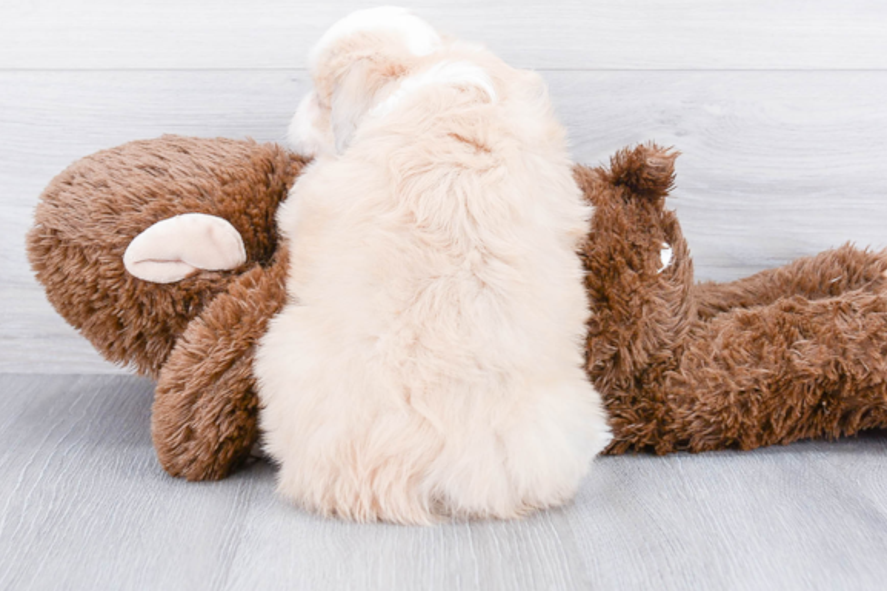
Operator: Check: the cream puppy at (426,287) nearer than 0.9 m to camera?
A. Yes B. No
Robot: A
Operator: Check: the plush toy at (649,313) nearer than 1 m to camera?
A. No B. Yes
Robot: B
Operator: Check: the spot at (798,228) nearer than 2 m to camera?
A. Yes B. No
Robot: A
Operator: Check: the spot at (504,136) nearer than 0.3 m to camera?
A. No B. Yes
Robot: A
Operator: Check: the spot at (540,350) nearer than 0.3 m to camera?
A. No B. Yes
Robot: A
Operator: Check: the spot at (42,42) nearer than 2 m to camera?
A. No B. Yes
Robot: B
